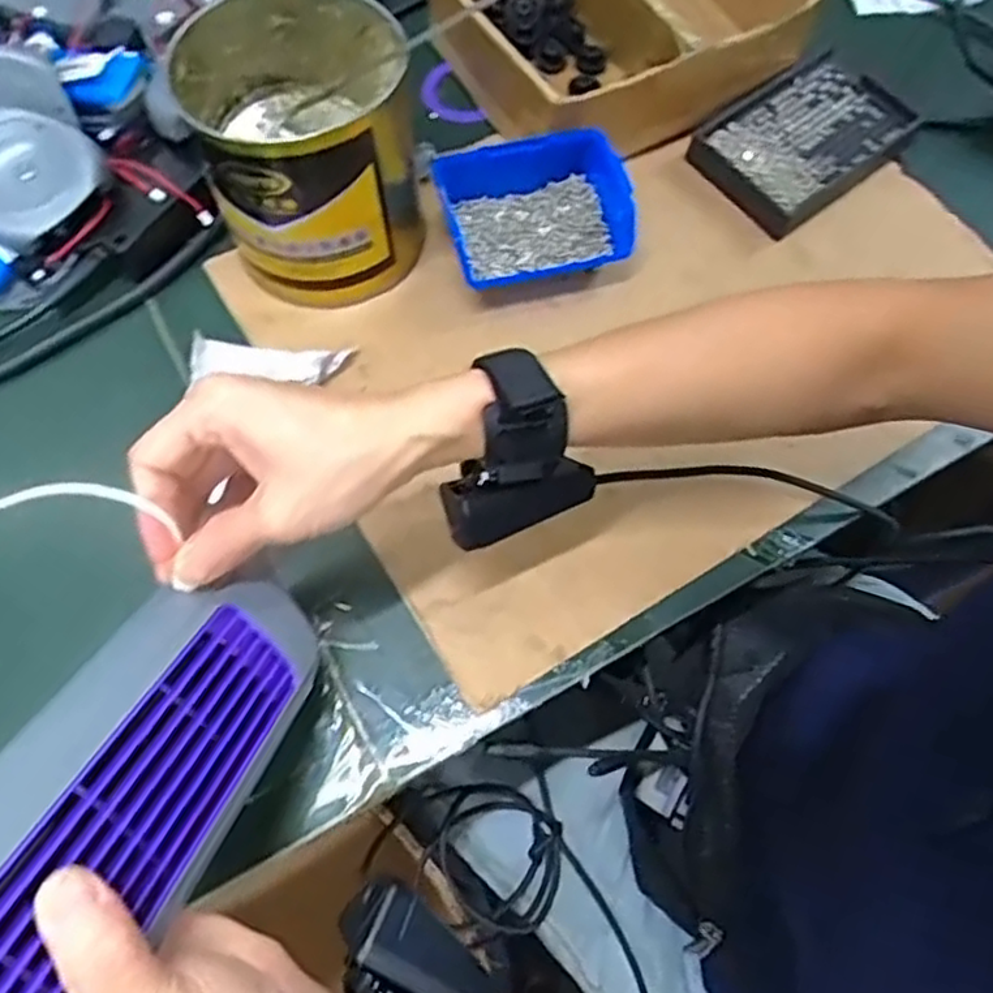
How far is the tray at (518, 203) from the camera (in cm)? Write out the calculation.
Endpoints: (445, 224), (634, 188)
Real span: about 12.0 cm
Apparent span = sqrt((634 - 445)^2 + (224 - 188)^2) = 192 px
Focal length: about 820 px
Depth = focal length * real span / apparent span = 820 * 12.0 / 192 = 51.2 cm
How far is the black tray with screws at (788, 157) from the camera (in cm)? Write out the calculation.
Endpoints: (725, 195), (877, 82)
Real span: about 12.9 cm
Apparent span = sqrt((877 - 725)^2 + (195 - 82)^2) = 189 px
Depth = focal length * real span / apparent span = 820 * 12.9 / 189 = 56.0 cm
